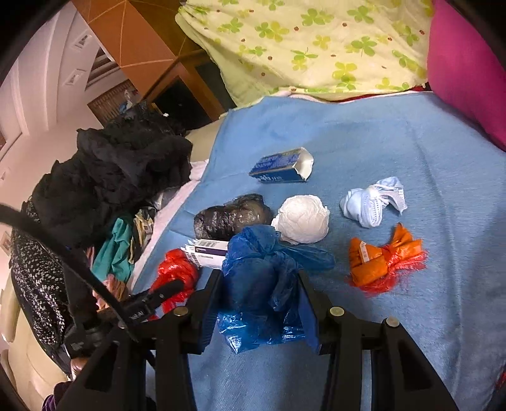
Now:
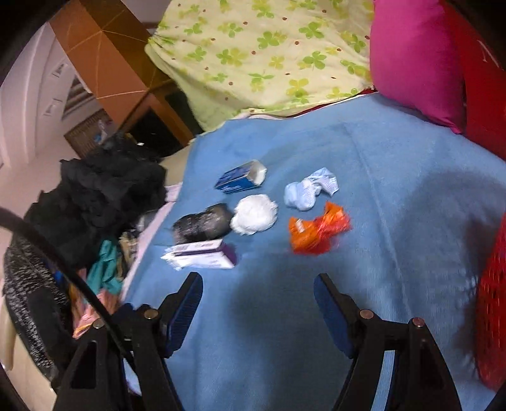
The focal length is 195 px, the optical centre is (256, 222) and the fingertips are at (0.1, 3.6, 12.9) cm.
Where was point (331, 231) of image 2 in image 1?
[404, 268]
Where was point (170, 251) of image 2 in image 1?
[191, 244]
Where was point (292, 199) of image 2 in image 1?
[354, 212]
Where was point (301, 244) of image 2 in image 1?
[364, 277]
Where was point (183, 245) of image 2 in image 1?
[209, 241]
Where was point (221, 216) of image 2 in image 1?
[258, 215]
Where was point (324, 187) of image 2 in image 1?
[393, 202]
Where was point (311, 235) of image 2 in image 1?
[378, 269]
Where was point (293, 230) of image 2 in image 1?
[354, 255]
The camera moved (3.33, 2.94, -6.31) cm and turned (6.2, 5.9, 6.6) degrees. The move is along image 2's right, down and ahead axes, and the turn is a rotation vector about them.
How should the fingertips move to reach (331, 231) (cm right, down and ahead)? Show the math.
Match in image 1: (404, 268)
Lens distortion: too large to triangulate
Estimated depth ≈ 19.3 cm
Right of the camera ≈ 7.9 cm
Down from the camera ≈ 0.9 cm
Offset = (right, down, depth) - fingertips = (7.9, 0.9, 19.3) - (0.1, 3.6, 12.9) = (7.8, -2.7, 6.4) cm
Is that point where the fingertips would close? no
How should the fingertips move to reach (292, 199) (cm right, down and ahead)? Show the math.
Match in image 1: (354, 212)
Lens distortion: too large to triangulate
Estimated depth ≈ 25.3 cm
Right of the camera = (x - centre x) × depth / focal length = (292 - 256) × 25.3 / 195 = 4.7 cm
Down from the camera = (y - centre y) × depth / focal length = (199 - 222) × 25.3 / 195 = -3.0 cm
Offset = (right, down, depth) - fingertips = (4.7, -3.0, 25.3) - (0.1, 3.6, 12.9) = (4.6, -6.6, 12.4) cm
Is that point where the fingertips would close? no
